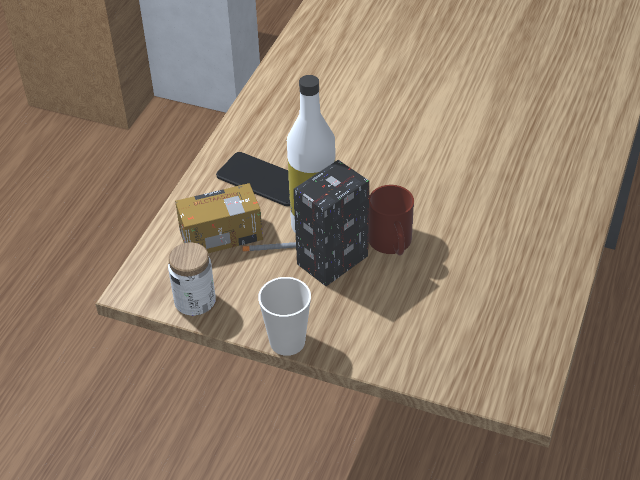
A straight line from point [229, 160] to the pen at [269, 246] would be 0.23 metres long.
The direct distance between the box at [220, 218] and point [191, 97] works out to 1.58 metres.
The depth gap between the mug at [390, 227] and the farther point [167, 460] is 0.68 metres.
The distance from the camera to point [150, 213] is 2.99 metres.
Looking through the camera, point [303, 288] is about 1.63 metres away.
The image puts the box at [220, 218] at a depth of 1.77 metres.
